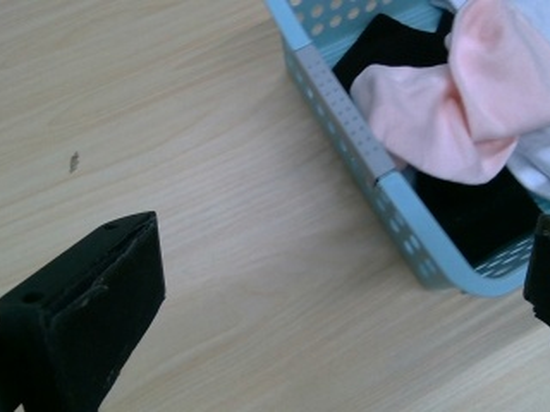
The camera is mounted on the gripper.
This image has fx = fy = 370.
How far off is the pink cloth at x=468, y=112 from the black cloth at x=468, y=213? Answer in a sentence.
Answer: Measured point to point, the black cloth at x=468, y=213 and the pink cloth at x=468, y=112 are 6.2 centimetres apart.
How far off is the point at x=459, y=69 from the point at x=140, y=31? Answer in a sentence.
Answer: Measured point to point, the point at x=140, y=31 and the point at x=459, y=69 are 24.3 centimetres apart.
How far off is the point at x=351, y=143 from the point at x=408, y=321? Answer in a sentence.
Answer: Measured point to point, the point at x=408, y=321 and the point at x=351, y=143 are 11.9 centimetres apart.
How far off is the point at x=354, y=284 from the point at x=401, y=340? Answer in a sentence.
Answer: Measured point to point, the point at x=401, y=340 and the point at x=354, y=284 are 4.2 centimetres apart.
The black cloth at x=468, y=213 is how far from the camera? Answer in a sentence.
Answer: The z-distance from the camera to the black cloth at x=468, y=213 is 22.1 centimetres.
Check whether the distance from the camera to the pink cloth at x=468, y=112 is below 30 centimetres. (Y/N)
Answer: Y
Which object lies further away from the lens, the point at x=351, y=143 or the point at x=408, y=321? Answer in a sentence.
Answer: In terms of distance to the camera, between the point at x=351, y=143 and the point at x=408, y=321 the larger belongs to the point at x=408, y=321.
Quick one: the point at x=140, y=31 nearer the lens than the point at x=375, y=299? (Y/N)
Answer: N
